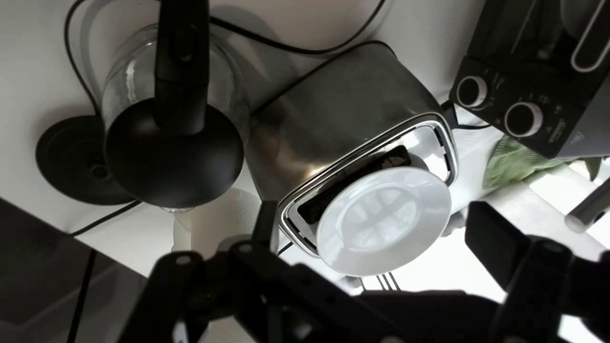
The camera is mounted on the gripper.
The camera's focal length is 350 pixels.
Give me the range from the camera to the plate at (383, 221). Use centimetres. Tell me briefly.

About 43.6 centimetres from the camera.

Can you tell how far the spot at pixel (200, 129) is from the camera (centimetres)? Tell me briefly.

About 28.8 centimetres.

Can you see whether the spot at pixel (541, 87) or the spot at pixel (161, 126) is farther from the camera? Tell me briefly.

I think the spot at pixel (541, 87).

